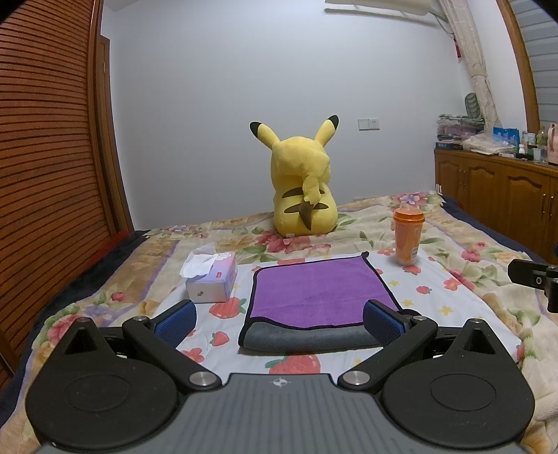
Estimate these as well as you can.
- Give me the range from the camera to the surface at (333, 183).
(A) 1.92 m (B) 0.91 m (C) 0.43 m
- A
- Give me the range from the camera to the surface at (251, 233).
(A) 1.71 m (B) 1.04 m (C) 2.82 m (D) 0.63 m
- B
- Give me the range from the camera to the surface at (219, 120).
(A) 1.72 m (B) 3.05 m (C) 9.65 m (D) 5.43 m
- A
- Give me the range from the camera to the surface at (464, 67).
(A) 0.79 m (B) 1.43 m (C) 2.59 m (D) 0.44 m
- B
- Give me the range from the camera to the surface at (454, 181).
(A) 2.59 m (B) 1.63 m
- B
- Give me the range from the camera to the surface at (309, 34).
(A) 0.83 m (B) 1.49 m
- B
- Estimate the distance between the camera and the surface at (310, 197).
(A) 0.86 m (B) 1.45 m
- A
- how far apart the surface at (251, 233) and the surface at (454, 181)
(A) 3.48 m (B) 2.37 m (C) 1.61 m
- C
